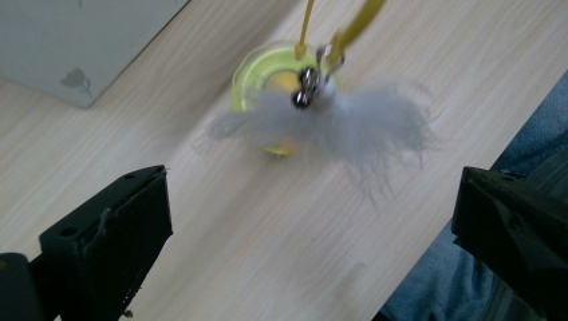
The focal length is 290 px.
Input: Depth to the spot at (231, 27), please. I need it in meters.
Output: It's roughly 0.279 meters from the lens.
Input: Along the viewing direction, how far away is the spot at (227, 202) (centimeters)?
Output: It's 26.7 centimeters away.
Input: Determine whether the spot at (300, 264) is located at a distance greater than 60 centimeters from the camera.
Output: No
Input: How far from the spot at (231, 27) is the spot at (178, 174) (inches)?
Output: Approximately 5.9 inches.
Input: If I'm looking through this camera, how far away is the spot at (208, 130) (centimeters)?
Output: Around 27.1 centimeters.
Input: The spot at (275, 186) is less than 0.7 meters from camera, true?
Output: Yes
